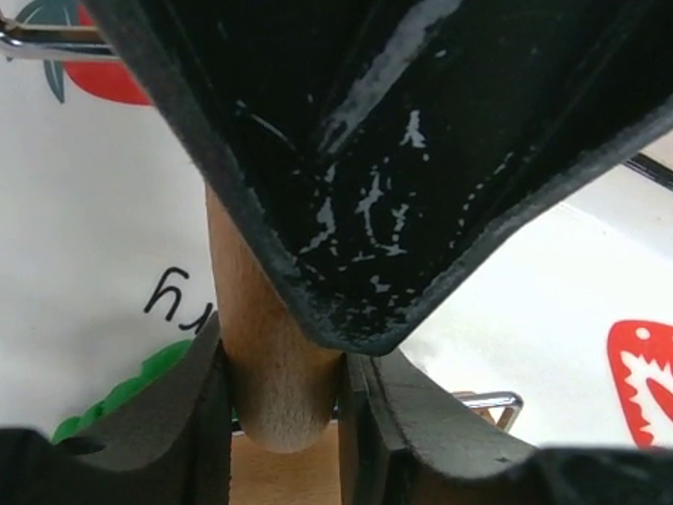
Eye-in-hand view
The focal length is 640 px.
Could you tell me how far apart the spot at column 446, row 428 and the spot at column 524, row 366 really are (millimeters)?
131
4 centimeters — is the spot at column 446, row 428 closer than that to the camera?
no
